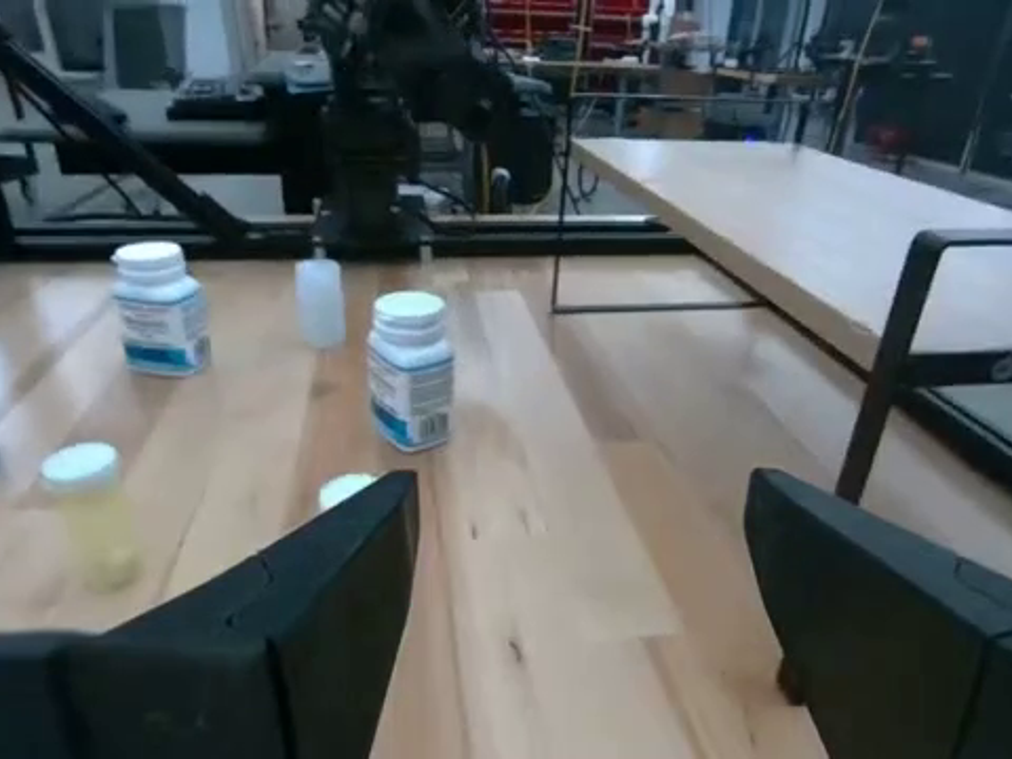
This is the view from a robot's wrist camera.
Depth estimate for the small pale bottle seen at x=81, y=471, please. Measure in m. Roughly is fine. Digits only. 0.27
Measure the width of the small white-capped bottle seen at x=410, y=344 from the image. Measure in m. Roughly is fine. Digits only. 0.05
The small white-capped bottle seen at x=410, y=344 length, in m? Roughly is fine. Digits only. 0.09
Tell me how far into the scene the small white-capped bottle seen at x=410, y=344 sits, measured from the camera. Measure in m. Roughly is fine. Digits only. 0.38
